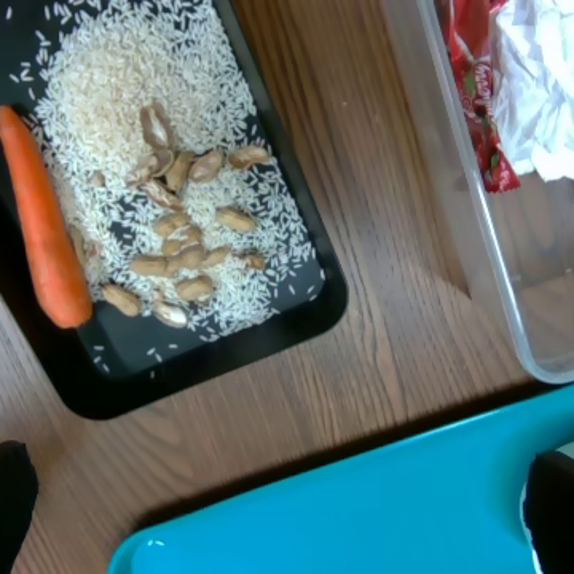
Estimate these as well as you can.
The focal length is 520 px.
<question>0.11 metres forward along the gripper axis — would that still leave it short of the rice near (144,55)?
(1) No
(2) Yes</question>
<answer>2</answer>
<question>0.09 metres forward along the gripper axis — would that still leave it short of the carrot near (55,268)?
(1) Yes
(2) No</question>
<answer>1</answer>
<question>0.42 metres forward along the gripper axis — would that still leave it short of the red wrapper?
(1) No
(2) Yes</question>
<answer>1</answer>
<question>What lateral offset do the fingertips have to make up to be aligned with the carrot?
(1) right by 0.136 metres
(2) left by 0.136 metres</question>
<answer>2</answer>
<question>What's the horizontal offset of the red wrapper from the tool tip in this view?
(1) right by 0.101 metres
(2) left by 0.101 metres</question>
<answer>1</answer>
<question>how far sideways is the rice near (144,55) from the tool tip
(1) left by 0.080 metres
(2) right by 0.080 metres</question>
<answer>1</answer>
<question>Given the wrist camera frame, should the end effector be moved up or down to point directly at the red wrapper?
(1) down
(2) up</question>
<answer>2</answer>
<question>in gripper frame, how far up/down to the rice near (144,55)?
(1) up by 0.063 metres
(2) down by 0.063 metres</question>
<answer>1</answer>
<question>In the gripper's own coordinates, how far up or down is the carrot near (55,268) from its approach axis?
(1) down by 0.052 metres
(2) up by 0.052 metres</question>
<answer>1</answer>
